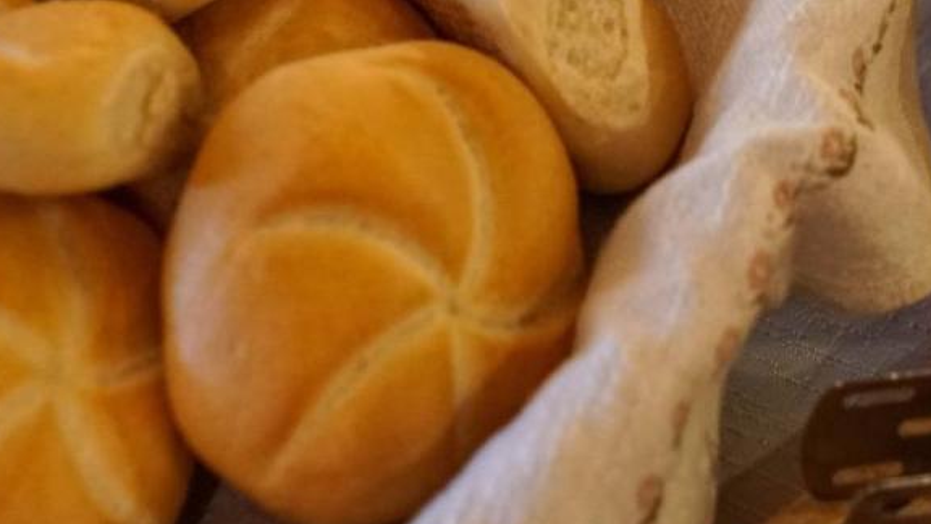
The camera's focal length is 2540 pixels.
Input: How far into the scene is the pale bread roll seen at x=367, y=278, counting from the camera?
Output: roughly 55.4 cm
Input: How far into the scene is pixel x=783, y=42, counting from the camera?
Output: roughly 59.9 cm
Input: How far into the scene is pixel x=396, y=398, counting from the camera?
Output: roughly 55.2 cm
Input: How far into the scene is pixel x=488, y=366, counting from the camera?
Output: roughly 56.5 cm
Input: How far into the scene is pixel x=636, y=136, counting from the camera?
Output: roughly 61.7 cm
